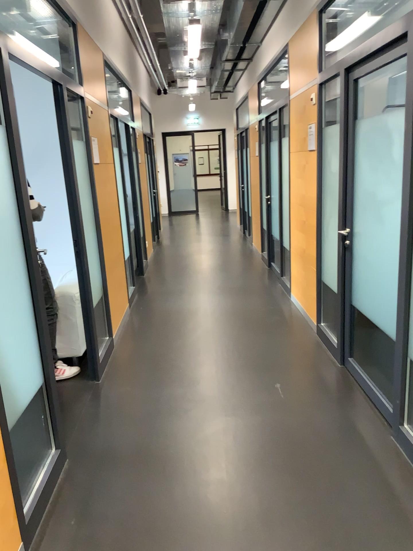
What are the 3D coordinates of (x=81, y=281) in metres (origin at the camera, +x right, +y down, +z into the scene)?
(-0.88, 0.09, 3.25)

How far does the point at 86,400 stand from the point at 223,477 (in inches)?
49.0

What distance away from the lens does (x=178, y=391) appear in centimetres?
314

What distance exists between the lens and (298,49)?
4273 mm

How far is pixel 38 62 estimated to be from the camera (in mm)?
2205

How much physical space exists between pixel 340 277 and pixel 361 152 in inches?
34.3

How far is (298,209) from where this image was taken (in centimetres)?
443

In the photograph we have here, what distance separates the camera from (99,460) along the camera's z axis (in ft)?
8.08

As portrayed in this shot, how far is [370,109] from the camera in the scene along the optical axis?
2797mm

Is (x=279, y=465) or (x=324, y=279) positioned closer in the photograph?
(x=279, y=465)

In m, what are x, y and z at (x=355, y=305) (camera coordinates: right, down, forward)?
(1.11, 0.27, 3.40)

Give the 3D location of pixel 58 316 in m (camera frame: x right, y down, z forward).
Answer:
(-1.11, 0.35, 3.44)

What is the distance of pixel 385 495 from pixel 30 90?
3913 millimetres

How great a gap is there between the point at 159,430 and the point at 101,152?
2.16 m

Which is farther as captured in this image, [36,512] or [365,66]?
[365,66]

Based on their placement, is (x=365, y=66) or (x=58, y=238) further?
(x=58, y=238)

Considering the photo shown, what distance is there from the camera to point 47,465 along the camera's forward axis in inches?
92.5

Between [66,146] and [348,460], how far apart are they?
3240 millimetres

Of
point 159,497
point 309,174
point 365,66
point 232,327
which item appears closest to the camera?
point 159,497

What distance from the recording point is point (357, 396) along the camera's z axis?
2.98 metres

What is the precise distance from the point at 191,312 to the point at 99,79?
2.38 meters

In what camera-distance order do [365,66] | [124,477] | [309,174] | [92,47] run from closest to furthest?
[124,477] → [365,66] → [92,47] → [309,174]

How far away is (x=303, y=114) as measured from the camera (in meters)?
4.13
